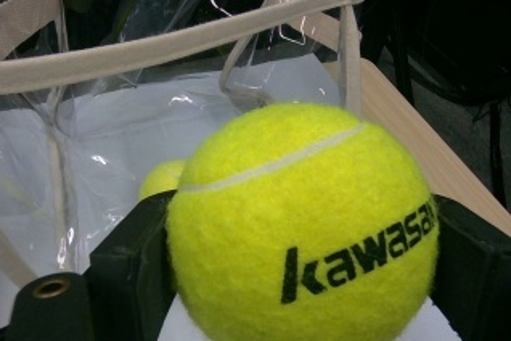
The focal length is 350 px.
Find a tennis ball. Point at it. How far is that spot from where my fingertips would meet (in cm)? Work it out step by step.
Where the fingertips would meet: at (293, 219), depth ≈ 11.2 cm
Tennis ball: at (302, 227), depth ≈ 6.7 cm
Ahead = object depth - fingertip depth = 6.7 - 11.2 = -4.5 cm
Right of the fingertips ≈ -0.2 cm
Down from the fingertips ≈ -0.2 cm
Total distance = √(ahead² + right² + down²) = √((-4.5)² + (-0.2)² + (-0.2)²) = 4.5 cm
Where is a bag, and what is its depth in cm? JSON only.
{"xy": [57, 121], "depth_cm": 35.1}
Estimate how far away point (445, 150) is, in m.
0.435
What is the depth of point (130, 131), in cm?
38.6
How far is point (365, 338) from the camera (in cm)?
7.2
